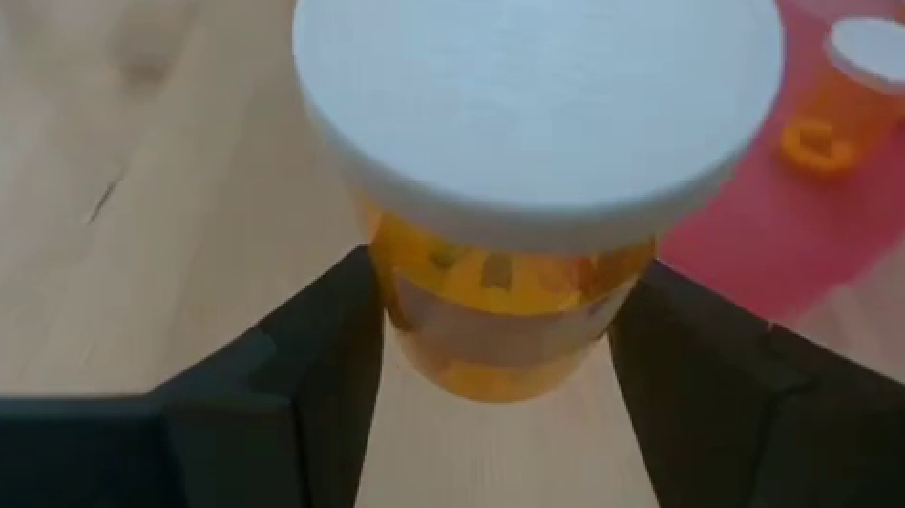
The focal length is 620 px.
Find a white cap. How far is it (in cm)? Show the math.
Pixel: (537, 25)
Edge pixels: (296, 63), (781, 63)
Size in pixels = 781 − 296 = 485 px
True size ≈ 4.4 cm
Depth = focal length × true size / size in pixels = 620 × 4.4 / 485 = 5.6 cm
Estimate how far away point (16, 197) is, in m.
0.284
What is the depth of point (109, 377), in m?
0.229
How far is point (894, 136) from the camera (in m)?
0.306
